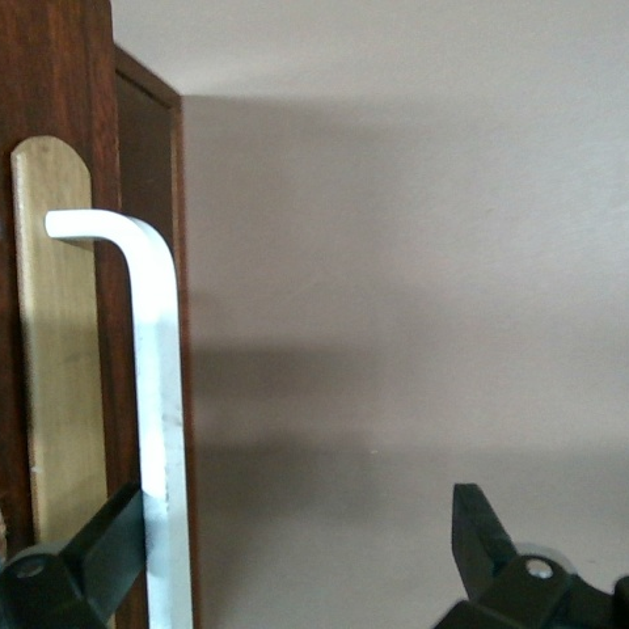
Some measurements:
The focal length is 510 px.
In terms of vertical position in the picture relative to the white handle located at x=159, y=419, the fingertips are further down.
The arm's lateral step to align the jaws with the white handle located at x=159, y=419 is 3 cm left.
